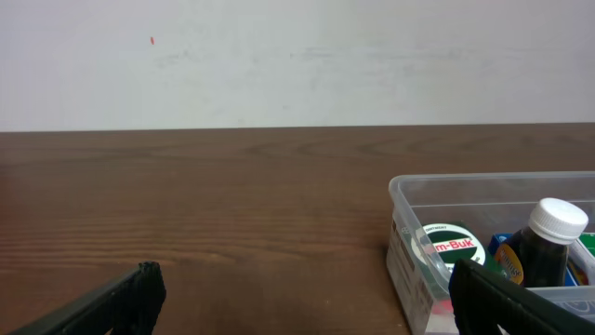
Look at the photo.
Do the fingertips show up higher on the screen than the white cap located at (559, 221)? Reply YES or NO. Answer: NO.
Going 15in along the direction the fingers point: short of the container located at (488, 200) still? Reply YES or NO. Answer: NO.
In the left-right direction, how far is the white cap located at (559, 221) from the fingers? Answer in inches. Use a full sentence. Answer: For the fingers to line up with the white cap located at (559, 221), the hand should shift 7.1in right.
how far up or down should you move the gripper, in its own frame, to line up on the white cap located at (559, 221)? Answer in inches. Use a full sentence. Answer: In the tool frame, the vertical correction needed to align with the white cap located at (559, 221) is 2.0in down.
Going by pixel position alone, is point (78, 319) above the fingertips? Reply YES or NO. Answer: NO.
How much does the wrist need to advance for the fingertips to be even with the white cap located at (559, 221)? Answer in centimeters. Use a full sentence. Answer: The fingertips would come level with the white cap located at (559, 221) after a forward move of 9.9cm.
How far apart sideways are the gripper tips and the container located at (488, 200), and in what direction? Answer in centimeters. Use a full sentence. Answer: The lateral move that lines the hand up with the container located at (488, 200) is 18.7cm right.
